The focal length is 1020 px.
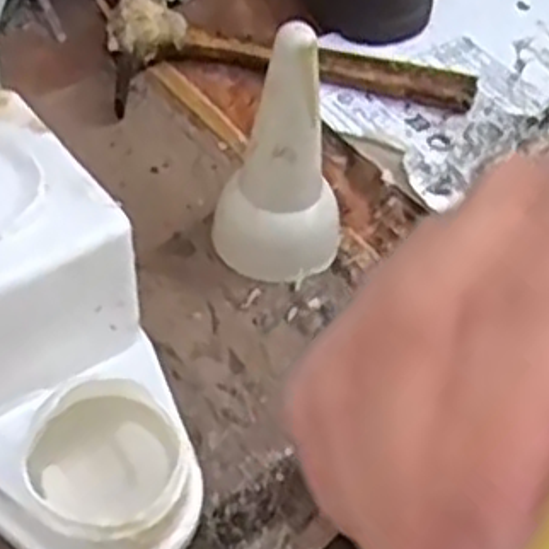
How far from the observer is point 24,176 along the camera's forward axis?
43.6 centimetres

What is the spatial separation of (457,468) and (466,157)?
511 mm

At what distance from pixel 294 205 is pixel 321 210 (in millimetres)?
26

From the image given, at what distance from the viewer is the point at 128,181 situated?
602mm

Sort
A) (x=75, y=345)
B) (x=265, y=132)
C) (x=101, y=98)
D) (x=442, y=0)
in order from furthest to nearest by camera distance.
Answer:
(x=442, y=0) > (x=101, y=98) > (x=265, y=132) > (x=75, y=345)

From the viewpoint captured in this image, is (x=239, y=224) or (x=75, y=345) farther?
(x=239, y=224)

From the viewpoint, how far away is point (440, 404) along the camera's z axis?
0.133 meters

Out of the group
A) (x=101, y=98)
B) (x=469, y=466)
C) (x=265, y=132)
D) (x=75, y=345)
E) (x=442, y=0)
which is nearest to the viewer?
(x=469, y=466)

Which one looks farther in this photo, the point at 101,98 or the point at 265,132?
the point at 101,98

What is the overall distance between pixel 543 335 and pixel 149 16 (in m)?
0.564

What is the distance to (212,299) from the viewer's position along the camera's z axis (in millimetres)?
544

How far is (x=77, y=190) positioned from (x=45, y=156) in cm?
2.7

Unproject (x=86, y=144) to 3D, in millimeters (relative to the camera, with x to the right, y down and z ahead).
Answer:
(-115, -80, 622)

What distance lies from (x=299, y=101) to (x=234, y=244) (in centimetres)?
9.5

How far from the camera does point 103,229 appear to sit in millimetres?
420

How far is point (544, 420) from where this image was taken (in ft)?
0.409

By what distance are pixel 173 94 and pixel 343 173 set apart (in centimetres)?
12.7

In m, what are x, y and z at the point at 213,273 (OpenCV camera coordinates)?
(-0.033, -0.001, 0.555)

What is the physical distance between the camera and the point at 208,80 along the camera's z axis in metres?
0.663

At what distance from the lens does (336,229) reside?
0.562 m

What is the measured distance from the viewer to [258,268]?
21.75 inches

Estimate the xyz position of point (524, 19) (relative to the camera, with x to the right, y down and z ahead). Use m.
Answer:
(0.179, -0.183, 0.727)
